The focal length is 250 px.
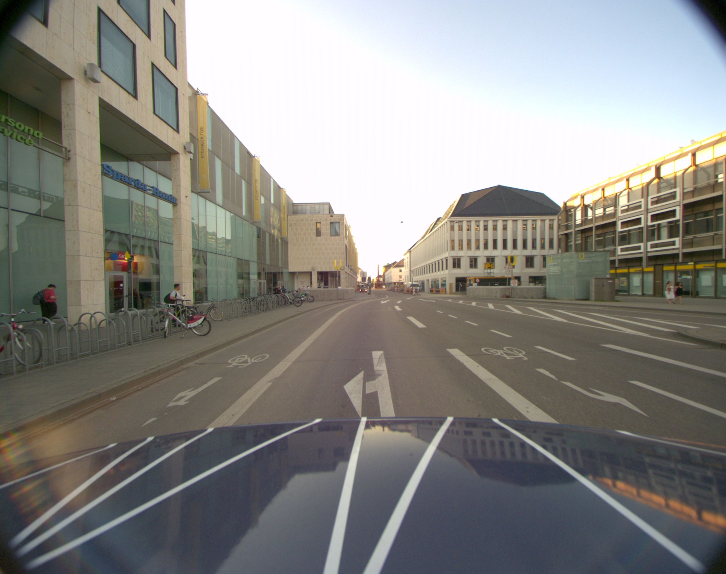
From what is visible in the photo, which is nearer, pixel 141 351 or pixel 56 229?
pixel 141 351

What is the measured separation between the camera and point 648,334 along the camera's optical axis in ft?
23.4

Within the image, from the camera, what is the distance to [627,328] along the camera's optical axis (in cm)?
820

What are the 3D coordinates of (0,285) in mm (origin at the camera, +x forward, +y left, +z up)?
(9599, 13714, 181)

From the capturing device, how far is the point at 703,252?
20.7 metres

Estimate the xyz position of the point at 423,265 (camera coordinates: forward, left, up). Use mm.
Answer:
(64640, -14935, 6101)

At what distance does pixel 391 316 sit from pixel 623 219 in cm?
3009

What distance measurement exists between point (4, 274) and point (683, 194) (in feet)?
140

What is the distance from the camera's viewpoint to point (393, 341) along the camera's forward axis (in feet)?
23.6

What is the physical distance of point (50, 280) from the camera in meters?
11.1

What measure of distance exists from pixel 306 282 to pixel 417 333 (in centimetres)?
4149

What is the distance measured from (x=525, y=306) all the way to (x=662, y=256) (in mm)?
19021

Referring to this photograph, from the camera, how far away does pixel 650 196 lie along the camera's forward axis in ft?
80.0

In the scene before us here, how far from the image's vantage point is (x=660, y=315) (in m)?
11.9

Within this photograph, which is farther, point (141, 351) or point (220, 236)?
point (220, 236)

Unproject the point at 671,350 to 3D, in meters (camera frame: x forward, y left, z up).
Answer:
(5.47, -6.59, -1.30)

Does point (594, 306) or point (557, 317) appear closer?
point (557, 317)

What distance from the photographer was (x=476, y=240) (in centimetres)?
4414

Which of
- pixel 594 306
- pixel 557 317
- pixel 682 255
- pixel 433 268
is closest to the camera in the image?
pixel 557 317

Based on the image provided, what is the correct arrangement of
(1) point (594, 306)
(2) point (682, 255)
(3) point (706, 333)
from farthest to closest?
(2) point (682, 255)
(1) point (594, 306)
(3) point (706, 333)

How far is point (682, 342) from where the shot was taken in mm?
5759

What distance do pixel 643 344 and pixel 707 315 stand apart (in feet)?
34.8

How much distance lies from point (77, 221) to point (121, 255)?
5675 mm
